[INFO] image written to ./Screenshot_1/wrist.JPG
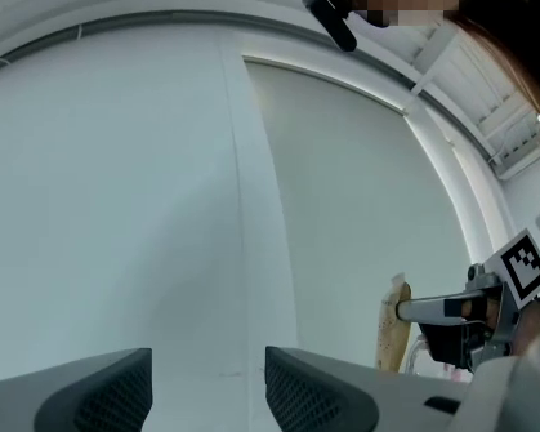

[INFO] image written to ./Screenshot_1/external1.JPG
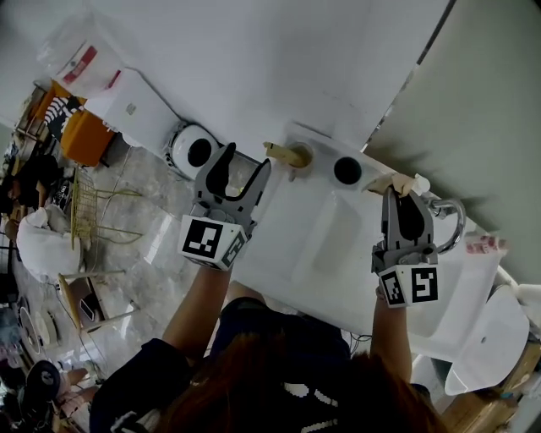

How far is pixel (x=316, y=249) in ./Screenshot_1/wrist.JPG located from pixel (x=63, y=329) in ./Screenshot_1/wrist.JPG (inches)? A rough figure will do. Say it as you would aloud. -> twenty-nine inches
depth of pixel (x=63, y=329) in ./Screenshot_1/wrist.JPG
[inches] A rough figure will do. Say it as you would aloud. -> eight inches
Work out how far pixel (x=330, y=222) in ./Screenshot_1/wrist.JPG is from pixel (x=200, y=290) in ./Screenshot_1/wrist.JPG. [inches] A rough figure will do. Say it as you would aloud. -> twenty-three inches
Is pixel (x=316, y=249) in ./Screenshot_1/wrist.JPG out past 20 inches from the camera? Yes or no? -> yes
